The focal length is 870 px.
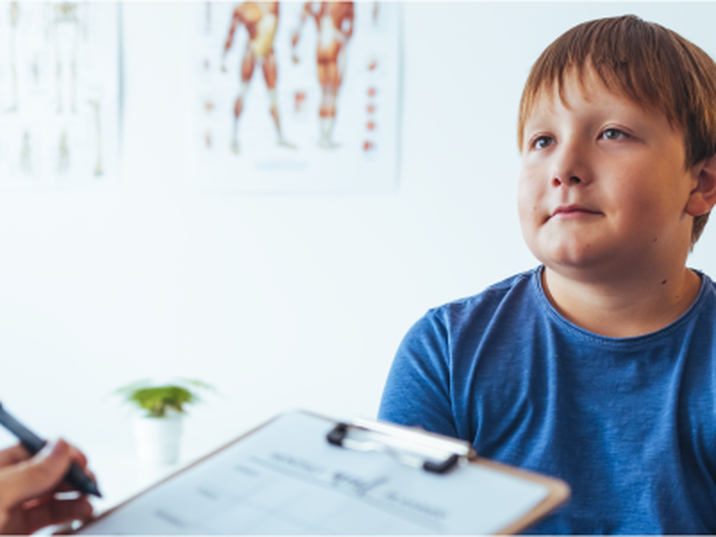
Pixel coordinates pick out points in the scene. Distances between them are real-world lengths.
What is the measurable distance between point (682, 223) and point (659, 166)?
0.10m

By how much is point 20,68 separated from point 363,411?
114cm

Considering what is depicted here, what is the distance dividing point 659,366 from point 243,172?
1.26 m

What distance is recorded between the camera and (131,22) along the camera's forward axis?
6.43 ft

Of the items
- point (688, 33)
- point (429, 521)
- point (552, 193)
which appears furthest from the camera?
point (688, 33)

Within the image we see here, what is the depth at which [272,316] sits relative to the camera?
6.45 feet

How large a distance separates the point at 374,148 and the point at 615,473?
1.16m

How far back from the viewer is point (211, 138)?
1.94 m

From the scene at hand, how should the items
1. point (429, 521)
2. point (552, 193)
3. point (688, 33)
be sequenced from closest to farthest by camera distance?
point (429, 521) < point (552, 193) < point (688, 33)

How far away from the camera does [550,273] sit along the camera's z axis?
0.96m

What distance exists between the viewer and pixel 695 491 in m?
0.81

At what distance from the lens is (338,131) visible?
189cm

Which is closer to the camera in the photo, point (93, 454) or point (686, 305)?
point (686, 305)

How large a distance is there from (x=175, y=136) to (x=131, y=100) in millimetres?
139

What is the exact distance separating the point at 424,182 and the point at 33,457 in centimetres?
141

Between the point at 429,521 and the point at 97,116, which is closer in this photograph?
the point at 429,521

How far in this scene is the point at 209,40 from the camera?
192 centimetres

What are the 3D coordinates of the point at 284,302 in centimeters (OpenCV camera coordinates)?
(-17, 8, 196)

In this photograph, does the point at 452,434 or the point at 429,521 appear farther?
the point at 452,434

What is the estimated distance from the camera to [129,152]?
1982 mm

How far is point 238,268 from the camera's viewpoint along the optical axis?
6.46ft

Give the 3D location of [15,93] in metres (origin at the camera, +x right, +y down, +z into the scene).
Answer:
(-0.82, -0.42, 2.02)

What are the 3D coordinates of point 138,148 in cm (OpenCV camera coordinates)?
(-51, -28, 198)
